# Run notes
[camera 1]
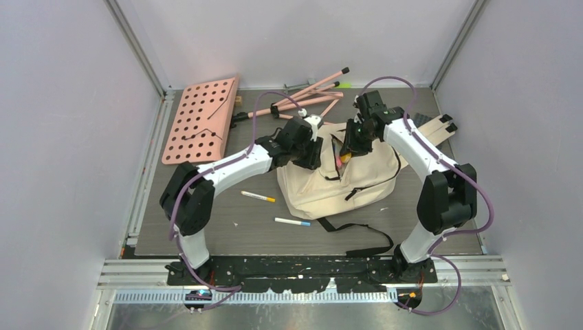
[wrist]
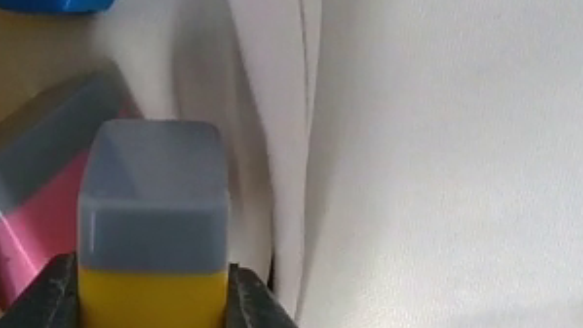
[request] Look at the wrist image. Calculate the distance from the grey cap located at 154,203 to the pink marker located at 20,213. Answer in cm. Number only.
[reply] 4.0
